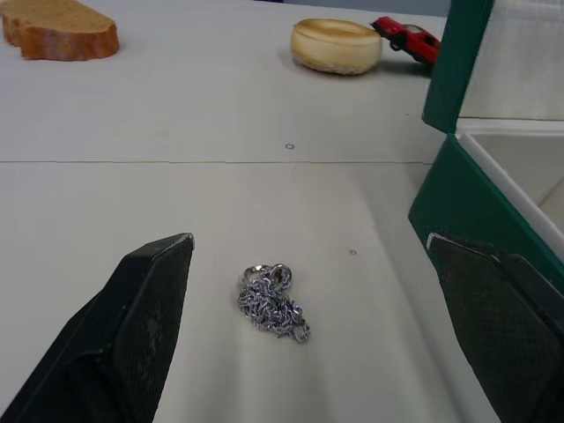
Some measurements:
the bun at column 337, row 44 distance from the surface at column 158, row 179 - 8.6 inches
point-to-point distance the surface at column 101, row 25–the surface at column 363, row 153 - 10.3 inches
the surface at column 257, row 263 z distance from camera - 6.8 inches
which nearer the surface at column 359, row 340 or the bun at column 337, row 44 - the surface at column 359, row 340
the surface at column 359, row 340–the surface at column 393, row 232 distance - 2.9 inches
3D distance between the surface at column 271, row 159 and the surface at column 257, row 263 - 3.4 inches
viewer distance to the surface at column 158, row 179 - 8.2 inches
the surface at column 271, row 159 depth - 9.3 inches
